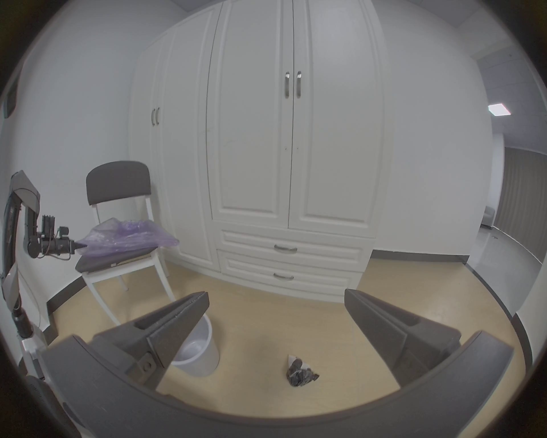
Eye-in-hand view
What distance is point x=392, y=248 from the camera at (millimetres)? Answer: Looks like 1089 mm.
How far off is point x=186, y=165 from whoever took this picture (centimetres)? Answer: Its depth is about 67.5 cm.
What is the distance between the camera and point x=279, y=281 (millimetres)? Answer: Its depth is about 785 mm.
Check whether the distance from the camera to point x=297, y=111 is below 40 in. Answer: Yes
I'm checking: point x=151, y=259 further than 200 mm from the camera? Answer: Yes
